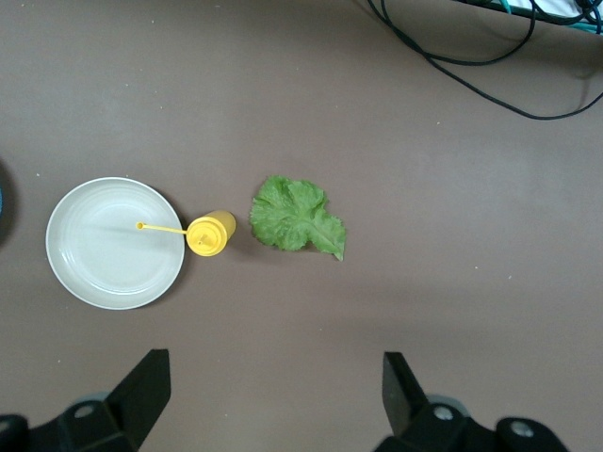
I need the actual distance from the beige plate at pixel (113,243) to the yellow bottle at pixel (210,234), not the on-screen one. 22.6 cm.
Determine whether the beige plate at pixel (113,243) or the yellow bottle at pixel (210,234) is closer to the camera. The yellow bottle.
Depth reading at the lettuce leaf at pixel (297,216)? 56.5 cm.
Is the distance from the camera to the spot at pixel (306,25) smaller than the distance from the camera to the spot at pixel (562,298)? Yes.
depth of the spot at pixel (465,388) 63.8 cm.
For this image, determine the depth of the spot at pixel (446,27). 57.0 cm.
